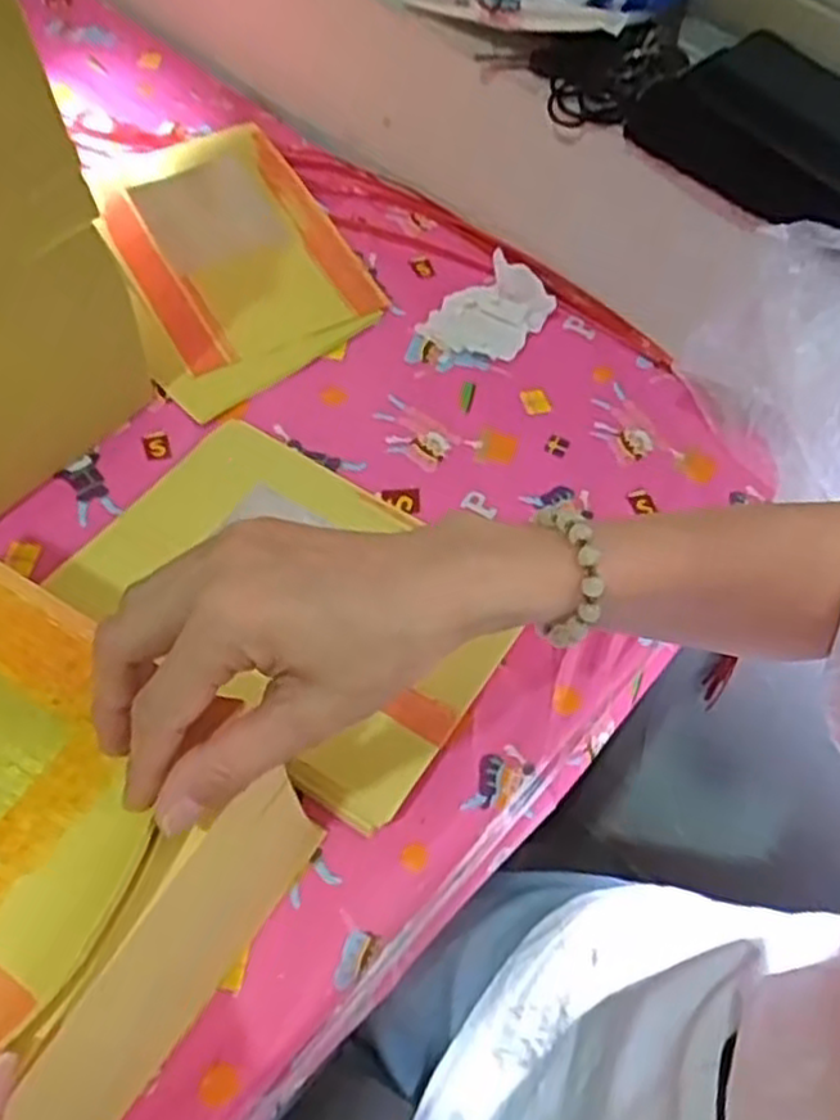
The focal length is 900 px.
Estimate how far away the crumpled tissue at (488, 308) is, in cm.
64.9
